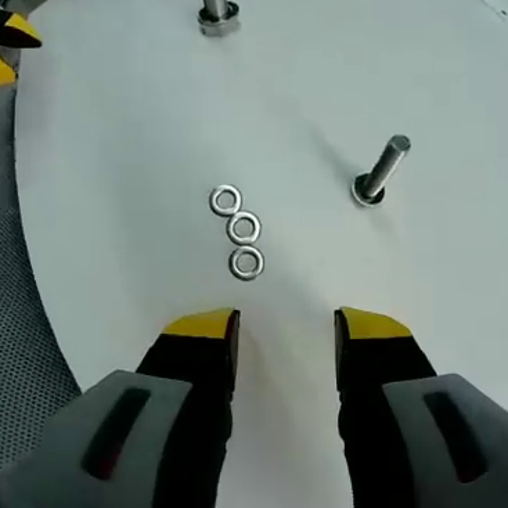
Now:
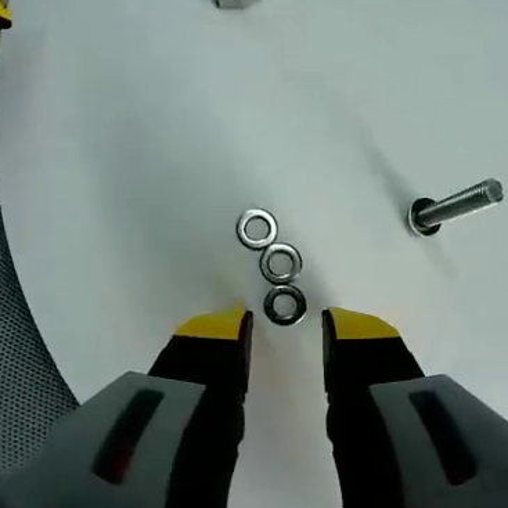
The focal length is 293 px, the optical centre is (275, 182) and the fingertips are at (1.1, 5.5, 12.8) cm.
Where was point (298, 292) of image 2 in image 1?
[259, 253]
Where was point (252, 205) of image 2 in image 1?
[223, 183]
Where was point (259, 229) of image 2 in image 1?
[227, 200]
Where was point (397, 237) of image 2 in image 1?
[346, 210]
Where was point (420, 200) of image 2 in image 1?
[361, 175]
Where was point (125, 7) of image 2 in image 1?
[128, 36]
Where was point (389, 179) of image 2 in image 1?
[339, 167]
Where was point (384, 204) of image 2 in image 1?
[334, 187]
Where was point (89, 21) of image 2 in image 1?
[98, 47]
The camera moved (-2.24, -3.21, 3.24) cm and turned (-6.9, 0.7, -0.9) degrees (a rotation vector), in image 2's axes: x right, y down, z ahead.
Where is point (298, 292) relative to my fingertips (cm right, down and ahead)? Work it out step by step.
Same point in image 1: (259, 253)
Lens distortion: small
With the camera's turn undone = (259, 253) rotated by (6.9, -0.7, 0.9) degrees = (255, 216)
Shift in y = 216 - 292 = -76 px
Pixels from centre = 216 - 182 = 34 px
Depth = (focal length × move down - pixels from centre × move ahead) / shift = (293 × (-3.21) - 34 × 3.24) / (-76) = (-940.53 - 110.16) / (-76) = -1050.69 / (-76) = 13.8 cm
Right of the camera ≈ 1.1 cm
Down from the camera ≈ 5.5 cm
From the fingertips = (right, down, depth) - fingertips = (1.1, 5.5, 13.8) - (1.1, 5.5, 12.8) = (0.0, 0.0, 1.0) cm
Would closing now pinch that exact spot? maybe
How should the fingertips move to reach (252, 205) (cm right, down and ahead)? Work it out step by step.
Same point in image 1: (223, 183)
Lens distortion: small
With the camera's turn undone = (223, 183) rotated by (6.9, -0.7, 0.9) degrees = (219, 147)
Shift in y = 147 - 205 = -58 px
Pixels from centre = 147 - 182 = -35 px
Depth = (focal length × move down - pixels from centre × move ahead) / shift = (293 × (-3.21) - (-35) × 3.24) / (-58) = (-940.53 - (-113.4)) / (-58) = -827.13 / (-58) = 14.3 cm
Right of the camera = (x - centre x) × depth / focal length = (252 - 275) × 14.3 / 293 = -1.1 cm
Down from the camera = (y - centre y) × depth / focal length = (205 - 182) × 14.3 / 293 = 1.1 cm
From the fingertips = (right, down, depth) - fingertips = (-1.1, 1.1, 14.3) - (1.1, 5.5, 12.8) = (-2.2, -4.4, 1.5) cm
Would closing now pinch that exact spot? no
